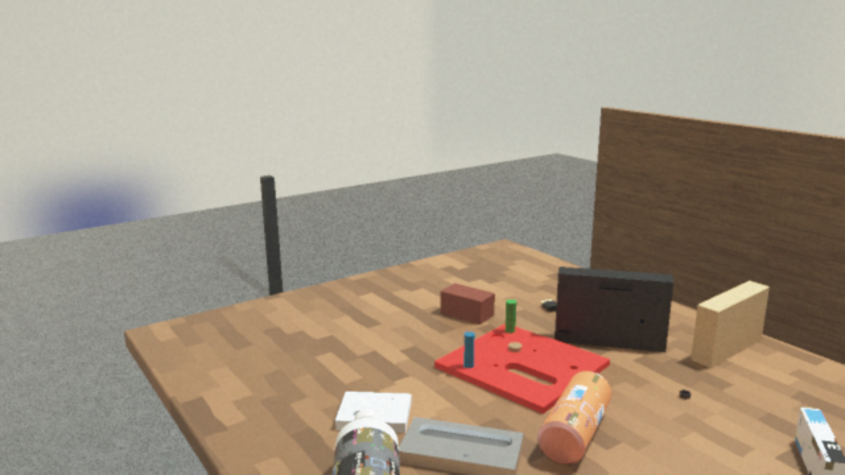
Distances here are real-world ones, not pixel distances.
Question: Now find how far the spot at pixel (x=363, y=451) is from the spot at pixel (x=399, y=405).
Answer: Around 18cm

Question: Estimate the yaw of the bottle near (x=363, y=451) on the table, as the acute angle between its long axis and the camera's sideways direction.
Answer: Around 86 deg

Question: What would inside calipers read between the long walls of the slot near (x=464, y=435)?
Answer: Around 2cm

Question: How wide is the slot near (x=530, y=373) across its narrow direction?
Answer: Around 3cm

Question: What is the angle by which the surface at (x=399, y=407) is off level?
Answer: Around 0 deg

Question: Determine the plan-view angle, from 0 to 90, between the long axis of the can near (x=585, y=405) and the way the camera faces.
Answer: Around 28 deg

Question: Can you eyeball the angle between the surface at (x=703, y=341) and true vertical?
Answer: Around 0 deg

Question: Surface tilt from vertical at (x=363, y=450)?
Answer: Around 87 deg

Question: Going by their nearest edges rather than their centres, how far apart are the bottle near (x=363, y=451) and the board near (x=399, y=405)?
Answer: Around 3cm

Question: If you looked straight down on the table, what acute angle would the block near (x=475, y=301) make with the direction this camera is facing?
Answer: Around 54 deg

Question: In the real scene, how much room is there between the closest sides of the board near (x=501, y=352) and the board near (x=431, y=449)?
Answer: Around 7cm

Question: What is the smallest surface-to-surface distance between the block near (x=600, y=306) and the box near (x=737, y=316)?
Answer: Around 4cm

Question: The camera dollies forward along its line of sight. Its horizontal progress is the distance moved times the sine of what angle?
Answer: Around 72 deg

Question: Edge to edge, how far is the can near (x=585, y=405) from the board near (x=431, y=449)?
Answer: Around 2cm

